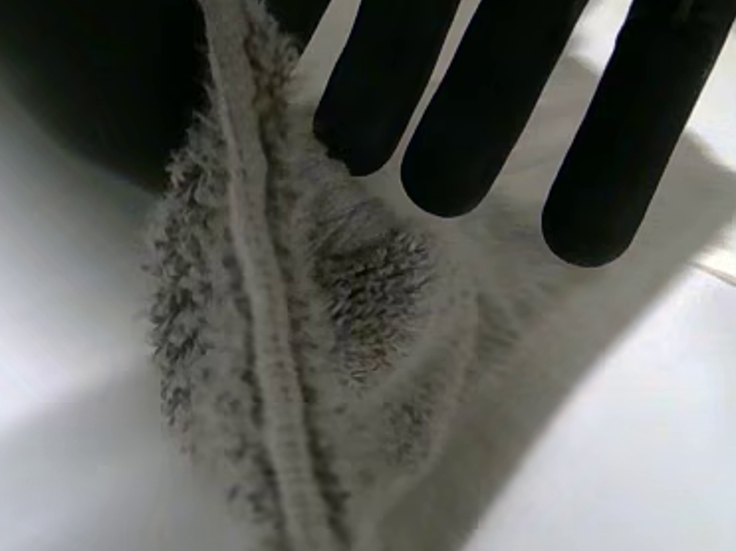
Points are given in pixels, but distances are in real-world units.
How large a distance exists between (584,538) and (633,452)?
0.037m

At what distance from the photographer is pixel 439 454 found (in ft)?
0.656

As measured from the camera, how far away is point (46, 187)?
198mm

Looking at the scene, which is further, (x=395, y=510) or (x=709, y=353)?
(x=709, y=353)

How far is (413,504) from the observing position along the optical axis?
18.8 cm

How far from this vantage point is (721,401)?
261mm

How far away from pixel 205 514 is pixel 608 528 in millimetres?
107

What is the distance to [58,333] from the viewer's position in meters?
0.177

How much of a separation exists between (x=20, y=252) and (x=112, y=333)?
0.030 m

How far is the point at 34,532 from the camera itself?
0.151 meters

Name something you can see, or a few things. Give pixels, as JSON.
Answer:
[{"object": "towel", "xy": [282, 365]}]

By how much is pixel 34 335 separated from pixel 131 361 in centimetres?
2.2

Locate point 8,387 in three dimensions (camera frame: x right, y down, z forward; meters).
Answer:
(-0.077, 0.024, 0.165)

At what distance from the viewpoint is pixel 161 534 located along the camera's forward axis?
6.30 inches

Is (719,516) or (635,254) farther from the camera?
(635,254)

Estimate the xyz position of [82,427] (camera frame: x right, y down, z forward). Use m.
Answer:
(-0.061, 0.032, 0.167)

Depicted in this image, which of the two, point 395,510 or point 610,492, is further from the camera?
point 610,492

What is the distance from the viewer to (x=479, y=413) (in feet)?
0.703
